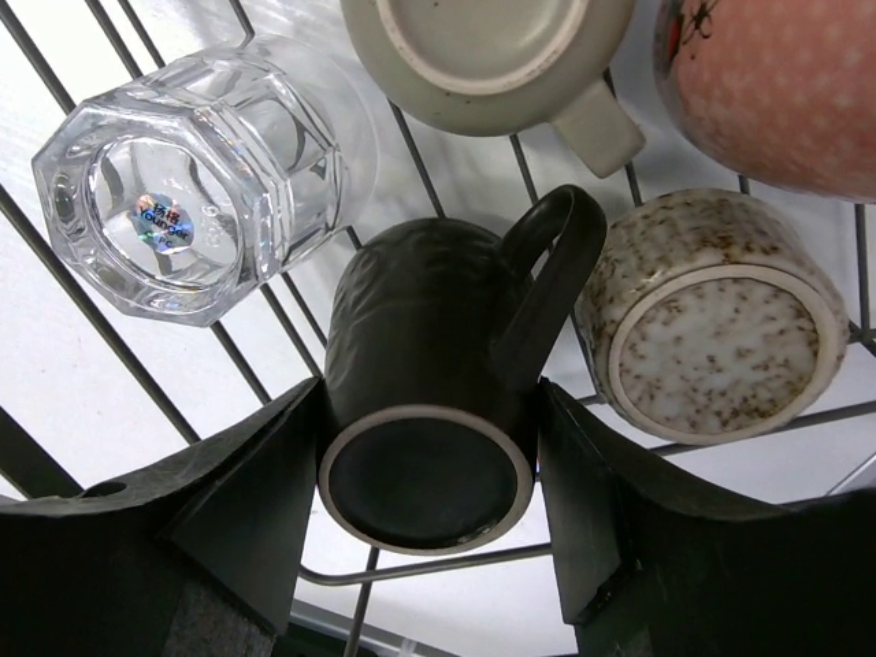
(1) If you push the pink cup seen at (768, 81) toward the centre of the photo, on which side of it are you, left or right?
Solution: Right.
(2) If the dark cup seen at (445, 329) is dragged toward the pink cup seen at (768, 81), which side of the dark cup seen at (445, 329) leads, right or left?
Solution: Right.
